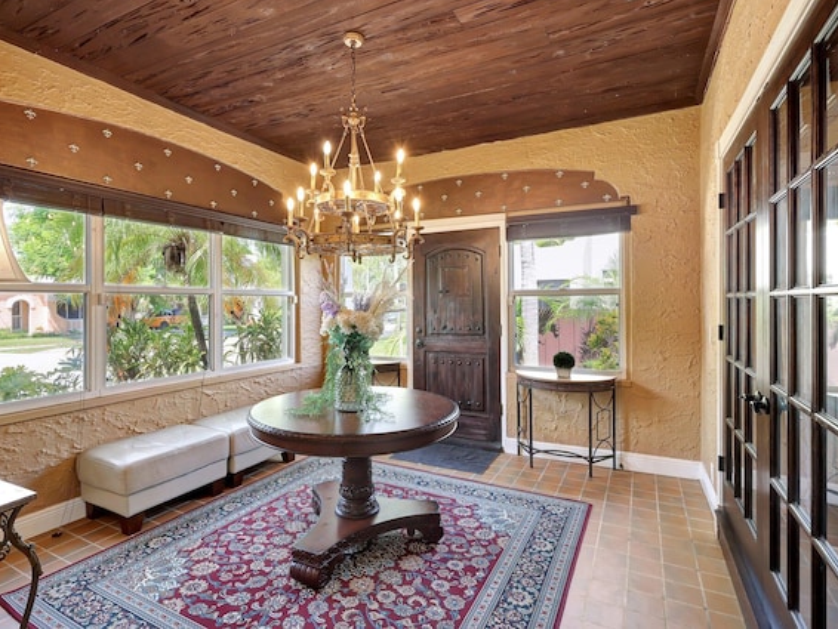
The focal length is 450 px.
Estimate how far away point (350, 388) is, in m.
2.484
